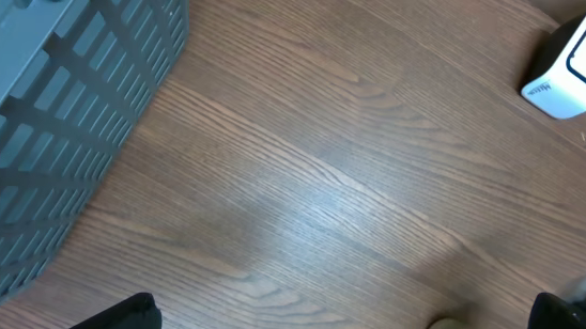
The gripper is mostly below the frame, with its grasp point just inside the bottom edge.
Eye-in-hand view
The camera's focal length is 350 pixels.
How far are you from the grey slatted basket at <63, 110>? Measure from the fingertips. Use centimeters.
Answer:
20.8 cm.
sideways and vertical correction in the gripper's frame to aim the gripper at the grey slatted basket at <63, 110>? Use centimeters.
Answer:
Left: 15.7 cm / up: 2.5 cm.
